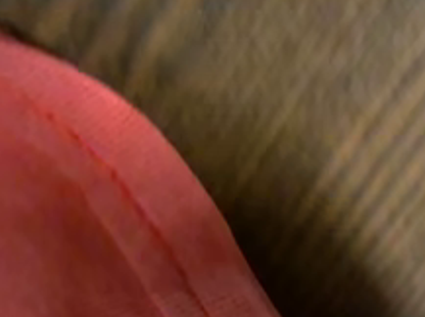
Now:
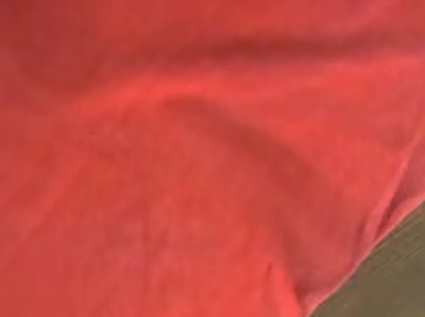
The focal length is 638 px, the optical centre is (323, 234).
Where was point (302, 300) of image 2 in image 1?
out of view
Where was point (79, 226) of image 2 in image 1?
out of view
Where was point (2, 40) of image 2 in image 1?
out of view
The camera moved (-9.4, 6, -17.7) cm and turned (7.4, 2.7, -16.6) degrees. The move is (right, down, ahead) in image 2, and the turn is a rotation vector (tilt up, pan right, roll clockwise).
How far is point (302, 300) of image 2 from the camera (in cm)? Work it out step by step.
In image 1: out of view, so can't triangulate
Estimated depth: about 29.8 cm
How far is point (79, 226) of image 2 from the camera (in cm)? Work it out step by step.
In image 1: out of view, so can't triangulate
Estimated depth: about 29.6 cm
